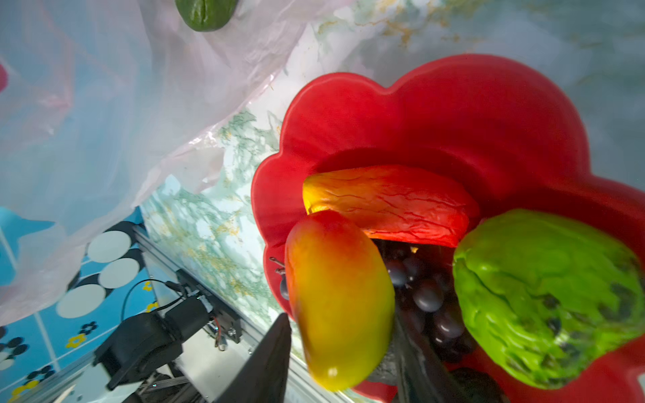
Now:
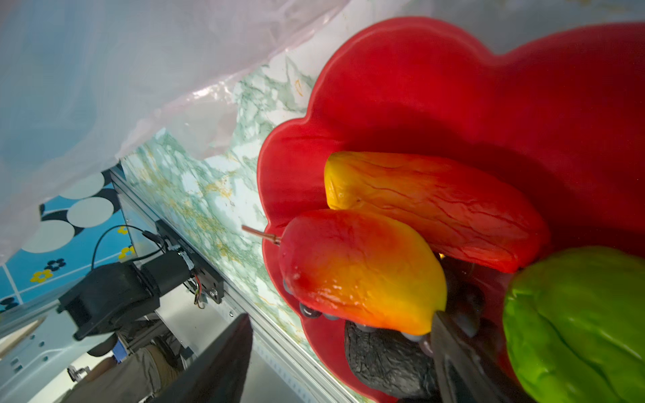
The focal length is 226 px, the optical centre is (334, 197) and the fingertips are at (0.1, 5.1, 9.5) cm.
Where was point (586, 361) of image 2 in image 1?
[496, 294]
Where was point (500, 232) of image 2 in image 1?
[433, 212]
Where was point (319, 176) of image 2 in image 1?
[300, 198]
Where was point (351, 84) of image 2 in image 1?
[308, 123]
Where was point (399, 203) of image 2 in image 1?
[358, 204]
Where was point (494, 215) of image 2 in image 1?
[426, 199]
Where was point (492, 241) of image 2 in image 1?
[431, 221]
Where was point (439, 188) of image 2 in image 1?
[385, 186]
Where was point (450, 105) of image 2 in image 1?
[381, 125]
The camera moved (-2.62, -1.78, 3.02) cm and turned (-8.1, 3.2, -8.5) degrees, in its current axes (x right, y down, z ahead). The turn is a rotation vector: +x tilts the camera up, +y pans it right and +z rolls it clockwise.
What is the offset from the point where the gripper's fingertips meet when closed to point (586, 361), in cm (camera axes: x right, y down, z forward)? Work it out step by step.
Match in image 1: (496, 294)
Lens distortion: small
With the camera's turn undone = (496, 294) rotated by (8.1, -3.2, 8.5) degrees = (458, 275)
Disparity in x = 458 - 586 = -128 px
Pixels from centre = 458 - 334 = 124 px
Depth = (focal length * move right - pixels from centre * move ahead) / disparity = (226 * (-2.62) - 124 * 3.02) / (-128) = (-592.12 - 374.48) / (-128) = -966.6 / (-128) = 7.6 cm
Right of the camera ≈ 8.5 cm
Down from the camera ≈ 5.2 cm
From the fingertips = (right, down, depth) - fingertips = (8.5, 5.2, 7.6) - (0.1, 5.1, 9.5) = (8.4, 0.1, -1.9) cm
Would closing now pinch that exact spot? no
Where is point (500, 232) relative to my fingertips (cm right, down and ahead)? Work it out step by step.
Match in image 1: (433, 212)
Lens distortion: small
With the camera's turn undone = (433, 212) rotated by (8.1, -3.2, 8.5) degrees = (417, 193)
Disparity in x = 417 - 500 = -83 px
Pixels from centre = 417 - 334 = 83 px
Depth = (focal length * move right - pixels from centre * move ahead) / disparity = (226 * (-2.62) - 83 * 3.02) / (-83) = (-592.12 - 250.66) / (-83) = -842.78 / (-83) = 10.2 cm
Right of the camera = (x - centre x) * depth / focal length = (500 - 334) * 10.2 / 226 = 7.5 cm
Down from the camera = (y - centre y) * depth / focal length = (232 - 197) * 10.2 / 226 = 1.6 cm
From the fingertips = (right, down, depth) - fingertips = (7.5, 1.6, 10.2) - (0.1, 5.1, 9.5) = (7.4, -3.5, 0.7) cm
Would closing now pinch that exact spot? no
